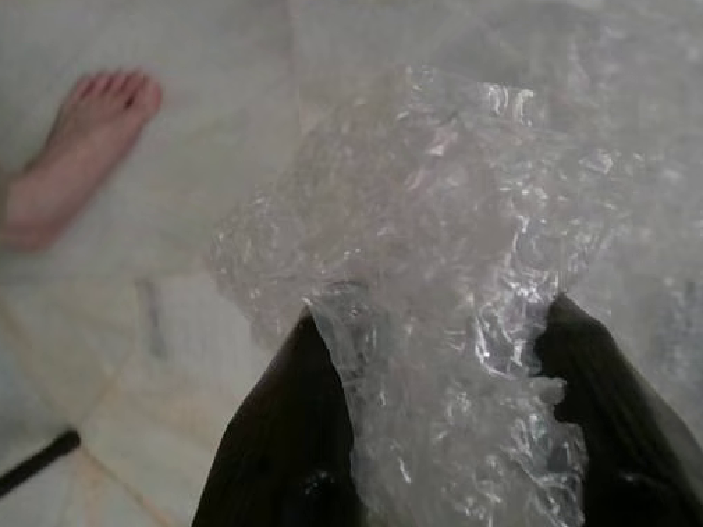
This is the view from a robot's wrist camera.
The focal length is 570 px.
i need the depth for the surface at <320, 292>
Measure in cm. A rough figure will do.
8 centimetres
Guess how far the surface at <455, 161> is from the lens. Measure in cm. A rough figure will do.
9 centimetres
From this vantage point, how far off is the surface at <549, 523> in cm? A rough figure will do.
6 centimetres
